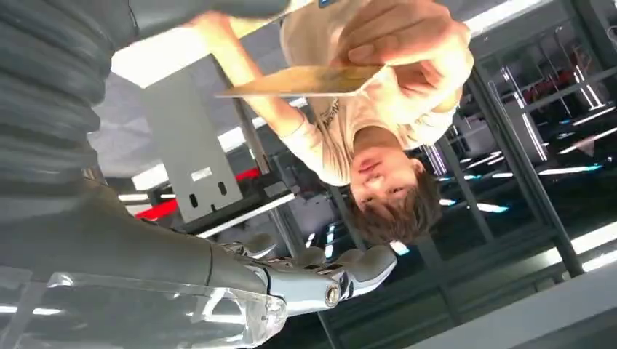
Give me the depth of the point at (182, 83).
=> ~1.12 m.
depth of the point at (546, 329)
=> ~2.83 m.
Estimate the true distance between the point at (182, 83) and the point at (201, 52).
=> ~0.59 m.
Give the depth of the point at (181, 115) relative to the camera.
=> ~1.09 m.
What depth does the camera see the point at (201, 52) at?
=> ~0.59 m.
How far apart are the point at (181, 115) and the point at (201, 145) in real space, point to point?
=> ~0.13 m.
